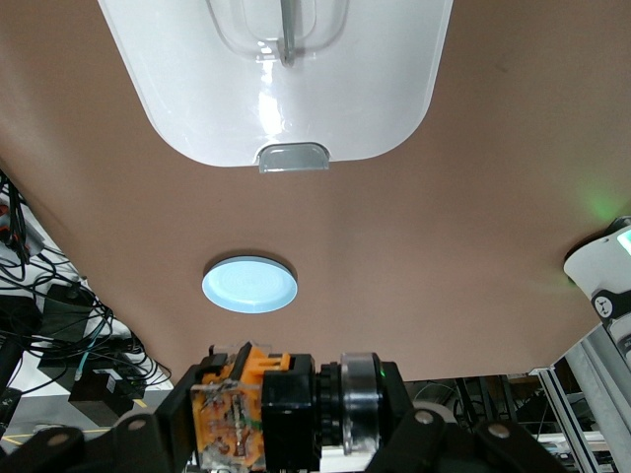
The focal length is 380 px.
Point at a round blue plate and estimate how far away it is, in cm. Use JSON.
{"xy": [250, 284], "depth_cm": 76.2}
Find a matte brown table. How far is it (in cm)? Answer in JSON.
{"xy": [473, 246], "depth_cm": 71.3}
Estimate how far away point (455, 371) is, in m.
1.196
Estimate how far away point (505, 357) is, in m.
1.125
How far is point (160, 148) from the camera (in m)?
0.517
